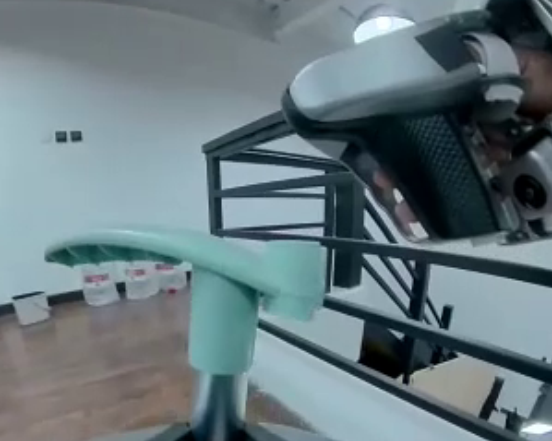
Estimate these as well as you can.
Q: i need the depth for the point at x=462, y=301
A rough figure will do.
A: 3.9 meters
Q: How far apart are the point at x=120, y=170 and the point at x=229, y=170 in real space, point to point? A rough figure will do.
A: 1.0 meters
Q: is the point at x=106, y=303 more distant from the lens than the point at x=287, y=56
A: no
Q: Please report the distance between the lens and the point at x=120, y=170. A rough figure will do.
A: 2.0 meters
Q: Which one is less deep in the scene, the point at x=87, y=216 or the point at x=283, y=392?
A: the point at x=283, y=392
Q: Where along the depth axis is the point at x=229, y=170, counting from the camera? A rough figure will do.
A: 2.7 meters
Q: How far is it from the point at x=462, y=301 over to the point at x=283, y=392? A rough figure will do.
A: 4.2 meters
